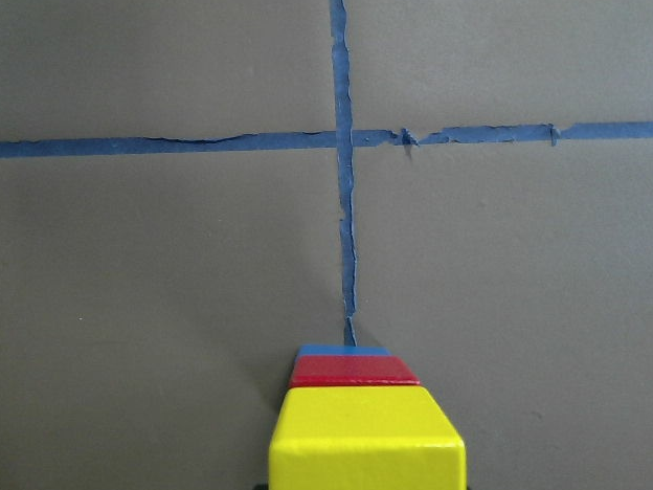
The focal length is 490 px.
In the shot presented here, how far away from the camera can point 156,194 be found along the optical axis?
28.6 centimetres

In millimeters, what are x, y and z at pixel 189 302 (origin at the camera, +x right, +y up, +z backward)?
(-79, -33, -283)

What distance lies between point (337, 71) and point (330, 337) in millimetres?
158

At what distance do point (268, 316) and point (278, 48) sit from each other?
0.159 m

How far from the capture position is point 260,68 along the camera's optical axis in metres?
0.291

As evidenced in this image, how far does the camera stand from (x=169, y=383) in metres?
0.280

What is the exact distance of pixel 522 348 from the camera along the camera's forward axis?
28.5 centimetres

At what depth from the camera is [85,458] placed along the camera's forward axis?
276 millimetres

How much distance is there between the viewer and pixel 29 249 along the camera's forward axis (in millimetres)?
283

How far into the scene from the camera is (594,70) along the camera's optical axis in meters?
0.295

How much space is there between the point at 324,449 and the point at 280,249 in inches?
6.27

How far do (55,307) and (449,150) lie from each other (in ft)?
0.812

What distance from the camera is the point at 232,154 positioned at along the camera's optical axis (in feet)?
0.945

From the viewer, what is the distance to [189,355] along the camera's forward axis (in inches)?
11.06

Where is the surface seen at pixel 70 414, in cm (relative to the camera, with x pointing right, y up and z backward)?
(-14.6, -9.7, -27.8)

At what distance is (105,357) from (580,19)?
0.348m

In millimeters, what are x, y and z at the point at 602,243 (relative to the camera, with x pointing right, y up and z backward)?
(164, 1, -289)

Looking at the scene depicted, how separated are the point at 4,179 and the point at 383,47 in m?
0.237
